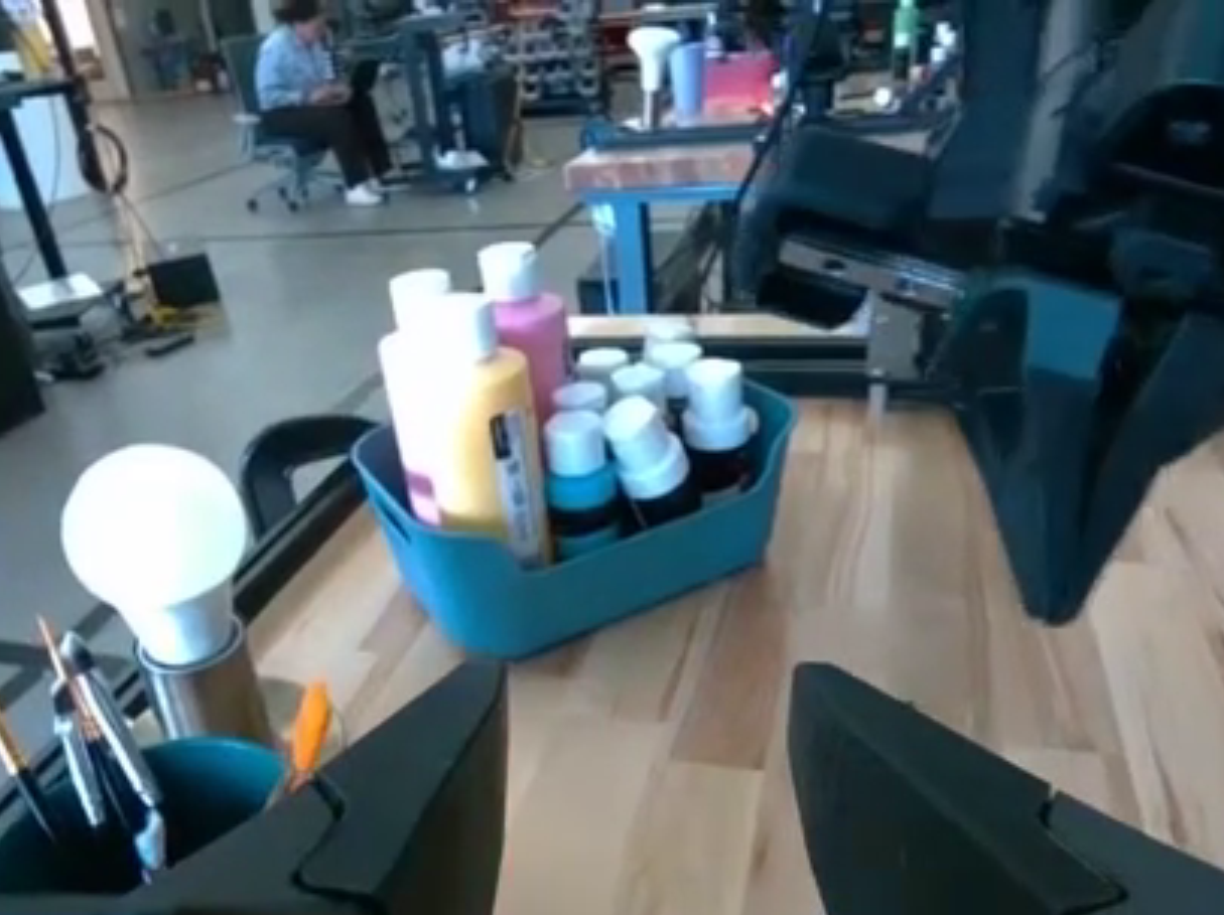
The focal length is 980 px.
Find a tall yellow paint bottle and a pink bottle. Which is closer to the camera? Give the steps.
Tall yellow paint bottle: at (485, 469), depth ≈ 41.6 cm
Pink bottle: at (533, 315), depth ≈ 46.3 cm
Compare the depths: 41.6 < 46.3
Closer: tall yellow paint bottle
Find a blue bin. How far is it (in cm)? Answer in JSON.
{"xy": [506, 608], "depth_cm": 43.7}
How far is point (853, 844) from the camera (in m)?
0.09
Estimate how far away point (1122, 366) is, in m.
0.24
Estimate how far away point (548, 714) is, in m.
0.43
